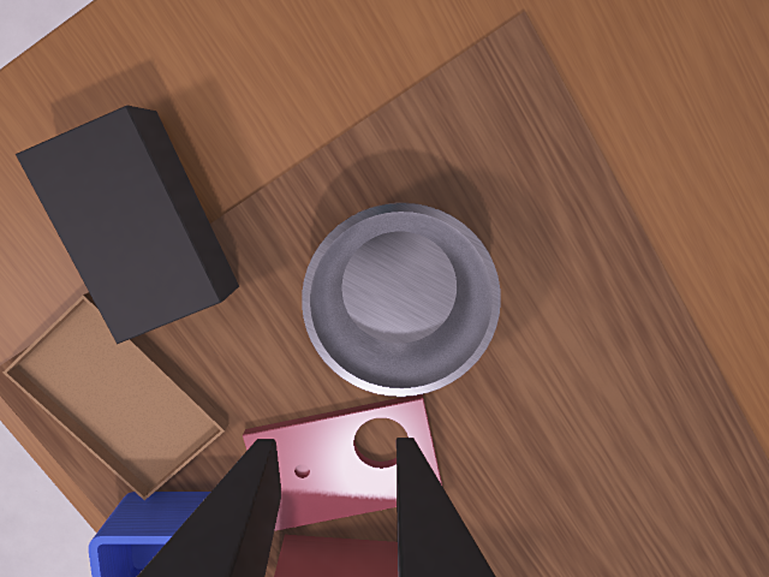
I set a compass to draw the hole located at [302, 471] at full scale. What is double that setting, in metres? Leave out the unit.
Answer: 0.009
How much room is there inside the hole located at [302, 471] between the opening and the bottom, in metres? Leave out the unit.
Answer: 0.004
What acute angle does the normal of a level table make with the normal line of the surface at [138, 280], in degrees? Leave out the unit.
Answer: 0
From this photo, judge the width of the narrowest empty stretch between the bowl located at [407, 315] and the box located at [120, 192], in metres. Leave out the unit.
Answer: 0.041
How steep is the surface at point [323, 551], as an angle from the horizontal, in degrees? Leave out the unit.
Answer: 90
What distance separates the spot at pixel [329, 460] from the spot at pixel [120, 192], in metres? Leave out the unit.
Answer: 0.190
